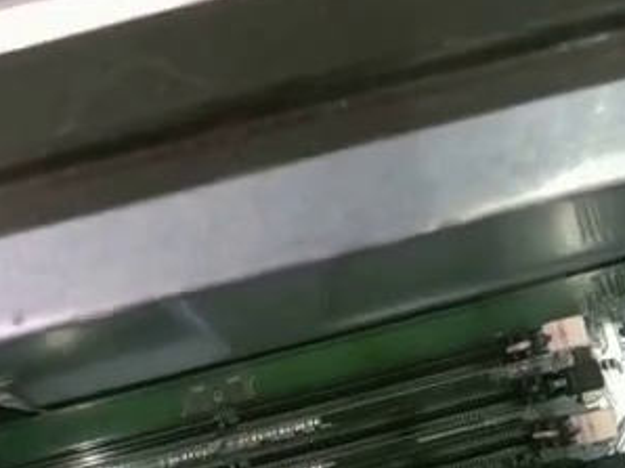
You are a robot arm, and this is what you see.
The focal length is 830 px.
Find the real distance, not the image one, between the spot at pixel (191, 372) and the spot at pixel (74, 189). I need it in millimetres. 148 mm or so.
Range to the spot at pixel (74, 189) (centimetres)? Estimated at 5.4 cm.
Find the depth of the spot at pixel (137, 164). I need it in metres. About 0.054 m.
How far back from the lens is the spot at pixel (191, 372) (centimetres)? The depth is 19.7 cm.
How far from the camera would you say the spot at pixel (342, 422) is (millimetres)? Estimated at 196 mm.
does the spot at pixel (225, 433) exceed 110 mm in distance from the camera yes
